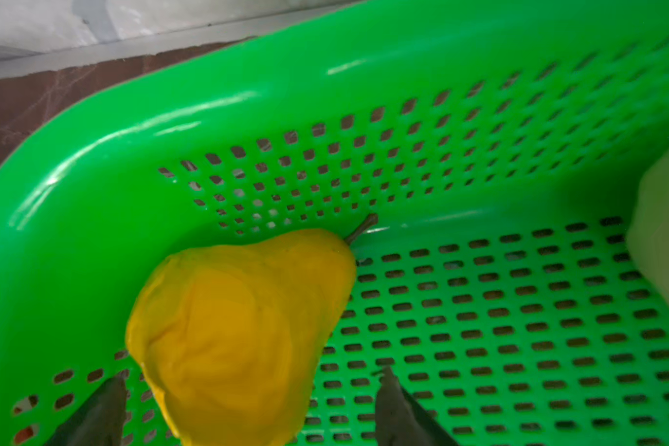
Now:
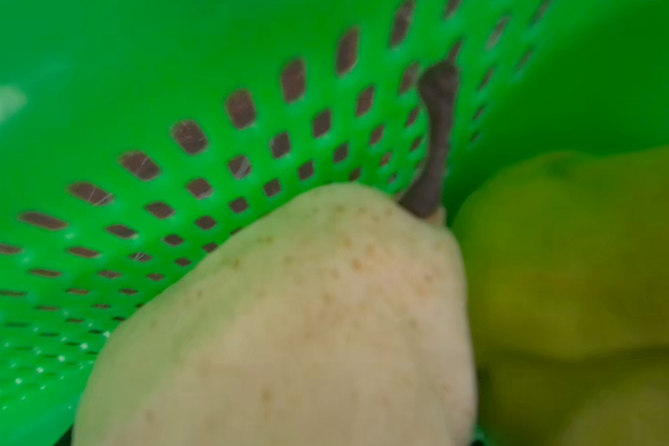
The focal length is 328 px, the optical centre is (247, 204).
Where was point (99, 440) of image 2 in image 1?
moved
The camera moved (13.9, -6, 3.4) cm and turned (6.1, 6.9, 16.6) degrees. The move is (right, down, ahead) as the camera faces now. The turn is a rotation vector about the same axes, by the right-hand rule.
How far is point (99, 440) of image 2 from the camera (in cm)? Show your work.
Same point in image 1: it moved, so can't triangulate
Depth ≈ 5.8 cm
